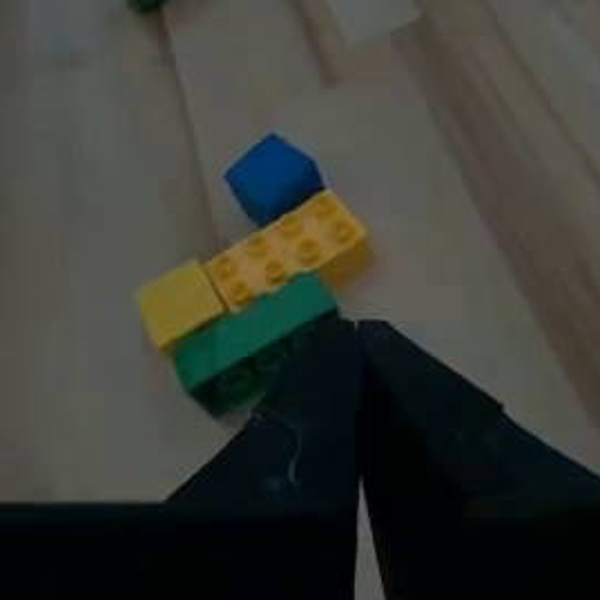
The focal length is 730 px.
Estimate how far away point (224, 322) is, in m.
0.28
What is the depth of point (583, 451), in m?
0.24
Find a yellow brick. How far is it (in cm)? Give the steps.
Location: (315, 237)
Endpoints: (225, 304), (360, 221)
Apparent span = √((360 - 225)² + (304 - 221)²) = 158 px
Physical span ≈ 6.4 cm
Depth = focal length · physical span / apparent span = 730 · 6.4 / 158 = 29.6 cm
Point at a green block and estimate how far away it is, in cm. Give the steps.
Location: (230, 357)
Endpoints: (186, 387), (336, 304)
Apparent span = √((336 - 186)² + (387 - 304)²) = 171 px
Physical span ≈ 6.3 cm
Depth = focal length · physical span / apparent span = 730 · 6.3 / 171 = 26.9 cm
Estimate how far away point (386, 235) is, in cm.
31.4
